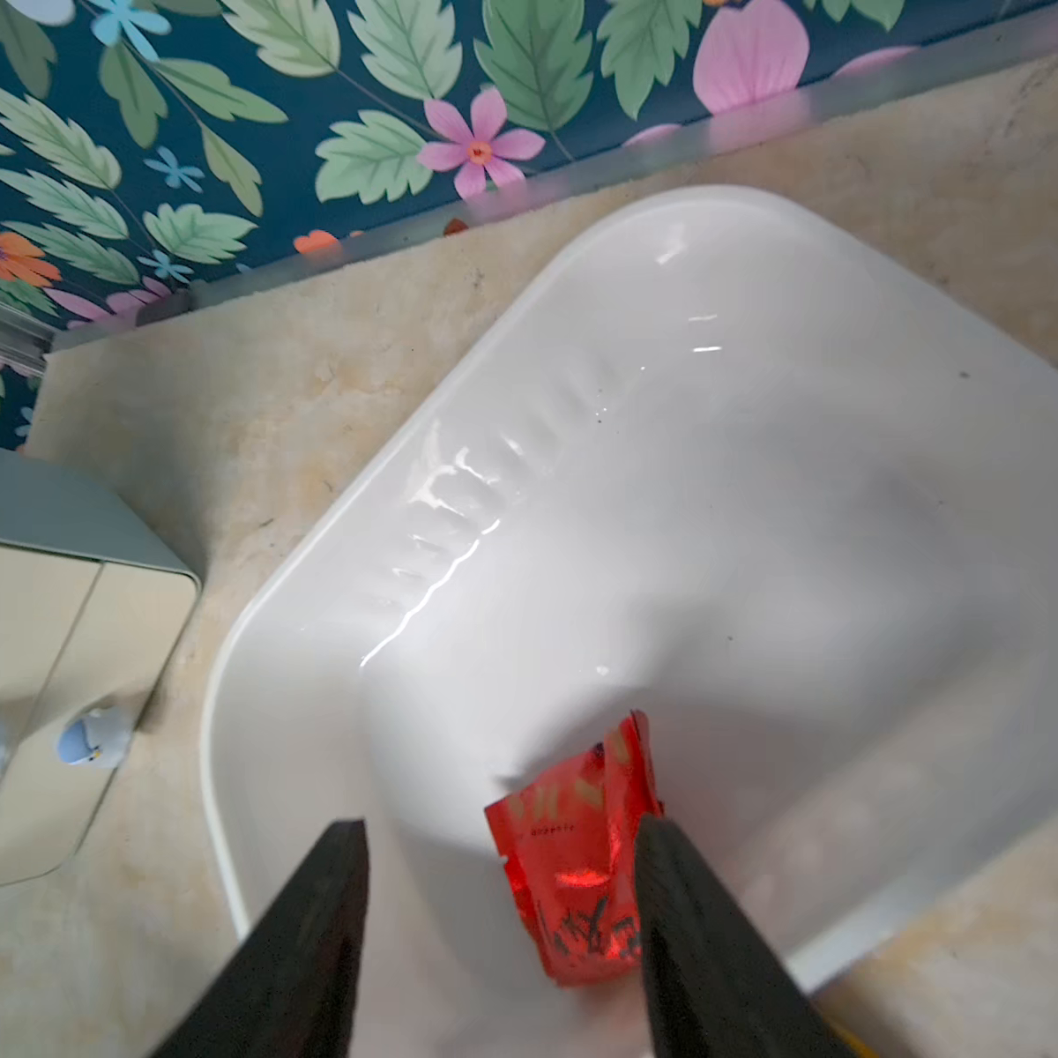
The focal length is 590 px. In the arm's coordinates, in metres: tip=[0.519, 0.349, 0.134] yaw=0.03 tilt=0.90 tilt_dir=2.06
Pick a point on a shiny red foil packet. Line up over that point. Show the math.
Shiny red foil packet: at (564, 828)
Going straight down, the gripper lands at: (622, 803)
Error right in the picture ≈ -0.018 m
Error up in the picture ≈ -0.007 m
Picture right, in the arm's axes = (cos(yaw), sin(yaw)) = (cos(0.03), sin(0.03)) = (1.000, 0.030)
Picture up, in the arm's axes = (-sin(yaw), cos(yaw)) = (-0.030, 1.000)
Move = error right * picture right + error up * picture up = -0.018 * (1.000, 0.030) + (-0.007) * (-0.030, 1.000) = (-0.018, -0.008) m
Target = tip + move = (0.519, 0.349) + (-0.018, -0.008) = (0.501, 0.341) m
Distance to move = sqrt((-0.018)^2 + (-0.008)^2) = 0.01970 m
Lined up already (within 0.02 m)? 0.01970 < 0.02, so yes
